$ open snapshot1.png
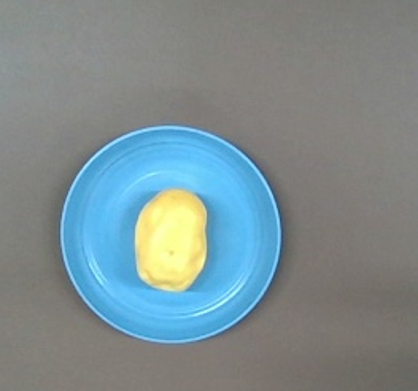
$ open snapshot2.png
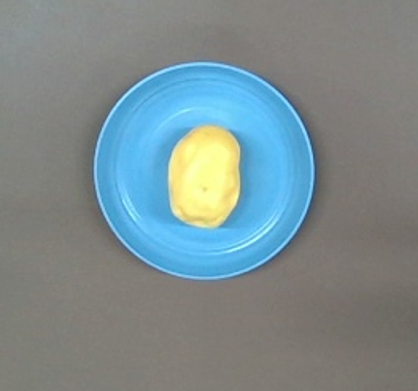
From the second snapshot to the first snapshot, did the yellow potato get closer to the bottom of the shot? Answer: yes
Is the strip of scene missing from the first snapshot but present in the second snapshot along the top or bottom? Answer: bottom
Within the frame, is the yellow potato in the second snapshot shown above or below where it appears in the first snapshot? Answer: above
